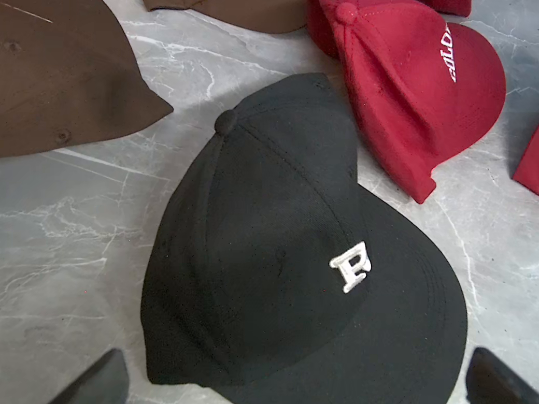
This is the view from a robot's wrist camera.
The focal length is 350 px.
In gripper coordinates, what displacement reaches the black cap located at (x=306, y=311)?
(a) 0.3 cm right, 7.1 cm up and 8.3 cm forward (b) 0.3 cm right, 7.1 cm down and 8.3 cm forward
(b) 0.3 cm right, 7.1 cm down and 8.3 cm forward
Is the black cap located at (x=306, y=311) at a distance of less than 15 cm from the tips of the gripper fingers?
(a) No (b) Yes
(b) Yes
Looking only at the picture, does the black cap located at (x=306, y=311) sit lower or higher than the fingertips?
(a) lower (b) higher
(b) higher
